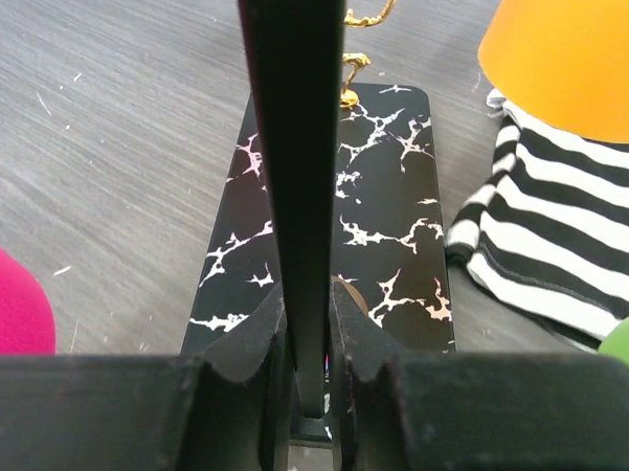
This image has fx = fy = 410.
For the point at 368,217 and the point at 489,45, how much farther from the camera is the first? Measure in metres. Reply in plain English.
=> Just about 0.090m.
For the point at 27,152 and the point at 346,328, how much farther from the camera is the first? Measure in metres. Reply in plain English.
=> Just about 0.217m.
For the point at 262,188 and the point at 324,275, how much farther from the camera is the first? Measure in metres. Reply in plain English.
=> Just about 0.185m.
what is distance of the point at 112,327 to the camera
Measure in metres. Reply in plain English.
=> The depth is 0.234m.
